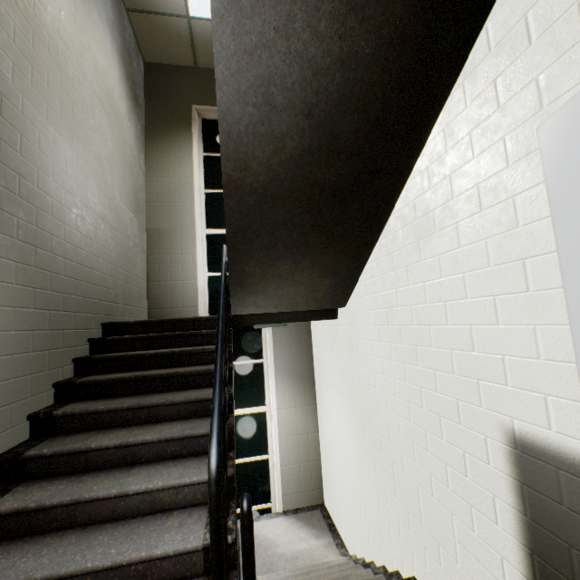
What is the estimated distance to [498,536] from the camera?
170 centimetres

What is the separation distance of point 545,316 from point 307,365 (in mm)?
4528

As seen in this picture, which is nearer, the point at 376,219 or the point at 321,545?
the point at 376,219

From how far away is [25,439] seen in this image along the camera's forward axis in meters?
2.13

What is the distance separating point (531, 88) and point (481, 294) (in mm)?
1057

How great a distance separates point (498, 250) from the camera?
1.61 m

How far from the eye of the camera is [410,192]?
238 centimetres

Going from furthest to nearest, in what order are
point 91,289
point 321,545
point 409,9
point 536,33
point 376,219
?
point 321,545, point 91,289, point 376,219, point 409,9, point 536,33

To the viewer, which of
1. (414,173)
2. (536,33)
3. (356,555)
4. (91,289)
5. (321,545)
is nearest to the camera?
(536,33)

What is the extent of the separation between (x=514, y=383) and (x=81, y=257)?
12.4 ft

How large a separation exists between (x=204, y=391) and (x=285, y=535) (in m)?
3.71

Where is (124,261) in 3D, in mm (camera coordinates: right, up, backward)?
(-2413, 416, -4230)

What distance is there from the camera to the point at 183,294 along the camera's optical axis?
5.36 meters

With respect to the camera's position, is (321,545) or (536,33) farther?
(321,545)

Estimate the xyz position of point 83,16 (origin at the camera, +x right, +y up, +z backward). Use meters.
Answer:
(-2.37, 3.14, -3.33)

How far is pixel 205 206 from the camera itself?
19.1 feet

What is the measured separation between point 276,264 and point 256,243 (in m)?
0.37

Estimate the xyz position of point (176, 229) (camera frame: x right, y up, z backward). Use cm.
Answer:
(-215, 114, -548)

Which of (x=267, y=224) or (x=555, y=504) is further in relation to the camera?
(x=267, y=224)

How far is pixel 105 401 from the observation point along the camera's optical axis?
2438 mm

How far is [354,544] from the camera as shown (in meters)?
3.96

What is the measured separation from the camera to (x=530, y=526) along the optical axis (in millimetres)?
1504

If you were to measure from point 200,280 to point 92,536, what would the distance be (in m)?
4.18
